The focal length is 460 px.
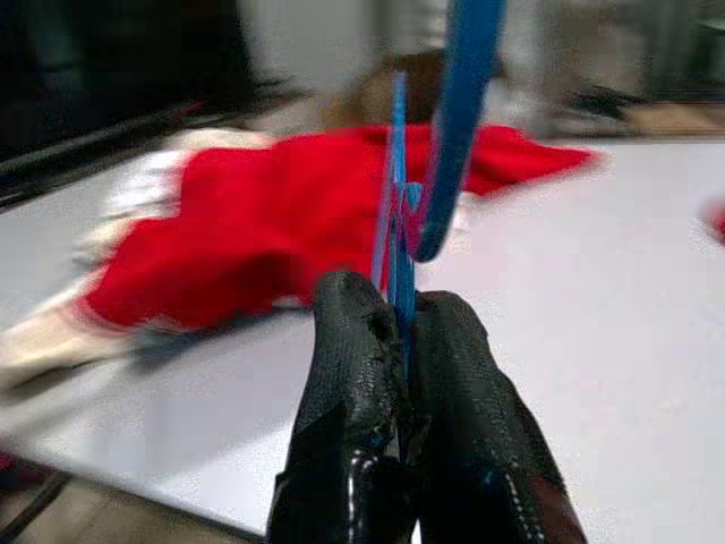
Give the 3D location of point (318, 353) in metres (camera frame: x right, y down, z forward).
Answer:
(-0.006, 0.013, 0.069)

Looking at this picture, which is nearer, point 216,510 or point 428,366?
point 428,366

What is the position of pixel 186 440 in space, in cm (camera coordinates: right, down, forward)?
(-10.5, 10.4, 27.4)

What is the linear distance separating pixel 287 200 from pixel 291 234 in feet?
0.13

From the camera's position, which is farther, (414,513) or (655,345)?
(655,345)

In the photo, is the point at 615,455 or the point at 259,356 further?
the point at 259,356

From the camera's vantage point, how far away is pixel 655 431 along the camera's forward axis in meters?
0.24

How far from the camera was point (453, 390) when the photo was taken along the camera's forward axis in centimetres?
6.4

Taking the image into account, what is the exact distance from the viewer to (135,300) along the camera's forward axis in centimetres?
31.2

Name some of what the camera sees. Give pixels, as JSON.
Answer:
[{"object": "blue wire hanger", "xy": [459, 126]}]

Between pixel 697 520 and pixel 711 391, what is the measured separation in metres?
0.09

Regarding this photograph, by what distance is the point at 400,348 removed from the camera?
75 millimetres

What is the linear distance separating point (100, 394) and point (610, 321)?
0.36 m

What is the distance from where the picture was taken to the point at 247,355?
335 mm

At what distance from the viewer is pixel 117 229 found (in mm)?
445

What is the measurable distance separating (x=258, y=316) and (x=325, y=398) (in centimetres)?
32.4

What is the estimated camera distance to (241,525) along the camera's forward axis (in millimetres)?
224

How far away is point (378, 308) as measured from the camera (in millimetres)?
78
